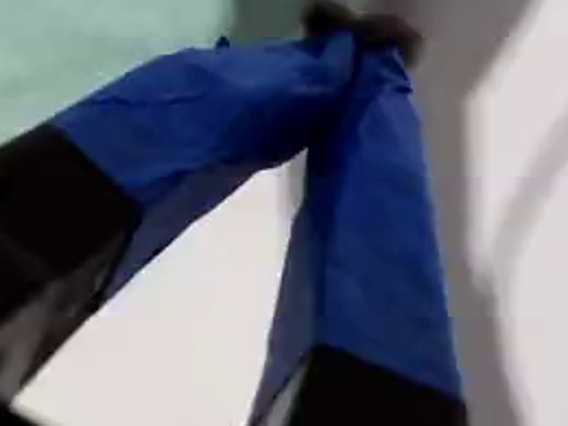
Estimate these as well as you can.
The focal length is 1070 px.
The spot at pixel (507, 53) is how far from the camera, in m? 0.284 metres.
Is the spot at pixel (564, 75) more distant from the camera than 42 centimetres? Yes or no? No.
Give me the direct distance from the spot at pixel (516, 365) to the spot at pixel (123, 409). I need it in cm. 13.5 centimetres.
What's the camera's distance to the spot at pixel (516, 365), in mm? 317 millimetres.
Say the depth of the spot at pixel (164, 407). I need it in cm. 36.6 centimetres.
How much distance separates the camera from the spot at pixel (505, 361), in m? 0.317 metres.
